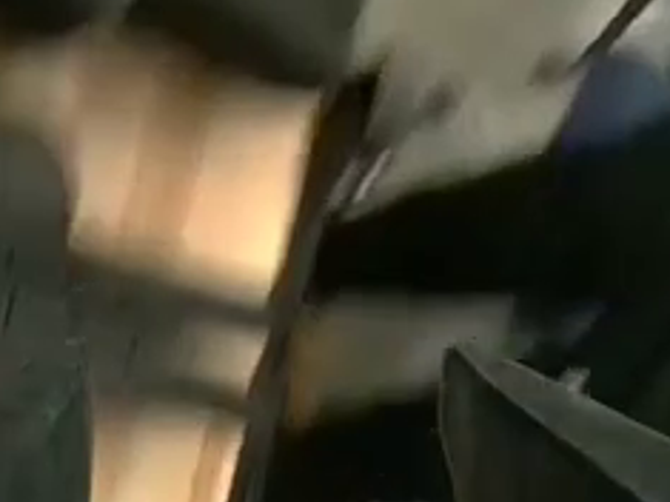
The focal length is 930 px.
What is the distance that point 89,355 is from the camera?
0.345 metres

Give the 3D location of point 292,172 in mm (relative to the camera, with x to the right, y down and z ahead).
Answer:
(-24, -42, 498)

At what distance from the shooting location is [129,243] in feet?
1.412

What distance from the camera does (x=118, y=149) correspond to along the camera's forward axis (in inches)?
16.91

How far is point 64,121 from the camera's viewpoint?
411 millimetres

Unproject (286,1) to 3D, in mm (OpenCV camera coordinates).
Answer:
(-24, -118, 436)

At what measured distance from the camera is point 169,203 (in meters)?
0.447

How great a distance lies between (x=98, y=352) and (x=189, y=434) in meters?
0.114

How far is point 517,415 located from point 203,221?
14.93 inches

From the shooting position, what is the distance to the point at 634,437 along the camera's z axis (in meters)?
0.085

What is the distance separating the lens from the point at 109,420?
1.366 ft

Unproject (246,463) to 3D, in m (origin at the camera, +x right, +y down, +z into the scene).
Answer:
(-0.046, 0.107, 0.467)

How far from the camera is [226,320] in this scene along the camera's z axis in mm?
389

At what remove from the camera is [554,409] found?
0.295 feet
